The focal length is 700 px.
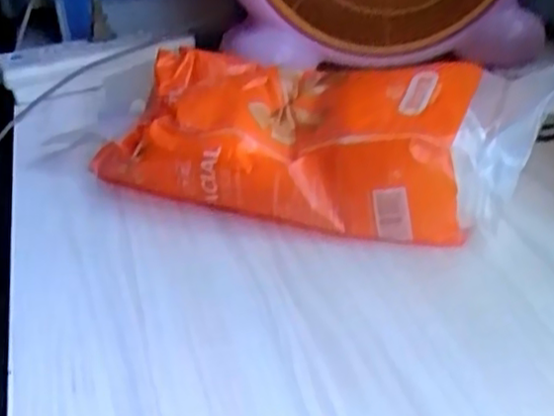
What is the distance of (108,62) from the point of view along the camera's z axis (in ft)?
2.147

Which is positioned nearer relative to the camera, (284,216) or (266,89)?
(284,216)

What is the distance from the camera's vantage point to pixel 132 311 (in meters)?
0.396

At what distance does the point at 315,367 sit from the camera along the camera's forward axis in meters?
0.343

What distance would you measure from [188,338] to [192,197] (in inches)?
5.16

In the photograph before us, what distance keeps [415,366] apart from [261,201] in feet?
0.584

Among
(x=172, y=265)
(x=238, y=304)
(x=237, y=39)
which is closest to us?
(x=238, y=304)

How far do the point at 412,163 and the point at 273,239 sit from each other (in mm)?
99

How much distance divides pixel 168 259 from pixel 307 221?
0.090 m

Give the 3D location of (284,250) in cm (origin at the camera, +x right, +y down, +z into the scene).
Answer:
(0.5, 2.6, 43.0)

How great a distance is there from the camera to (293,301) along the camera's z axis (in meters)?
0.387

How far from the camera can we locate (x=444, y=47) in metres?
0.674

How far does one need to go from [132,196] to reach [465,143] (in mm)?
239

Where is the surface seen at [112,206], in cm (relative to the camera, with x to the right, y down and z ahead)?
(-11.9, -0.1, 50.4)

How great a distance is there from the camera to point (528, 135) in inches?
16.38

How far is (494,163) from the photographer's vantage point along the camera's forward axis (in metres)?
0.416

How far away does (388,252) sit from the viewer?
0.419m

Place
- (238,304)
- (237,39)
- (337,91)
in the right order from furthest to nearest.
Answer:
(237,39), (337,91), (238,304)

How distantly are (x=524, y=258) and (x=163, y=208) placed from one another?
0.802 ft

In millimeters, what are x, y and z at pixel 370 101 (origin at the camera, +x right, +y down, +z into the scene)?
(60, -68, 445)

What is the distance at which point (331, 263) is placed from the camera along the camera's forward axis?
1.342 feet

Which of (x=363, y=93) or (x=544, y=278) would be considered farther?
(x=363, y=93)

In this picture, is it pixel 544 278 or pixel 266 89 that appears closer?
pixel 544 278
